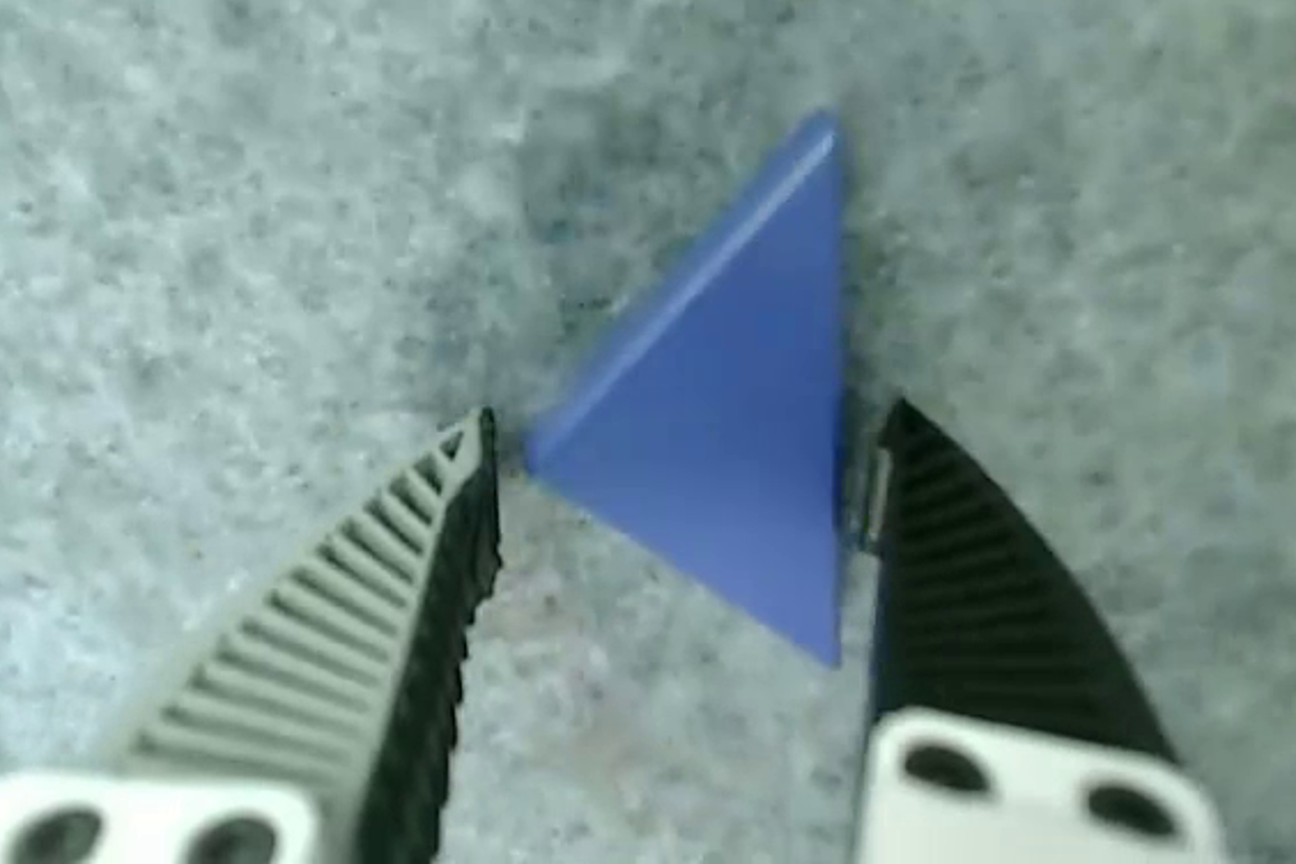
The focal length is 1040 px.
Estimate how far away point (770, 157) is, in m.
0.109
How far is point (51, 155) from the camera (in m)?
0.111
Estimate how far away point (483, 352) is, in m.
0.121
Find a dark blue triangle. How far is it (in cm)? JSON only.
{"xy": [727, 407], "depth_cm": 11.2}
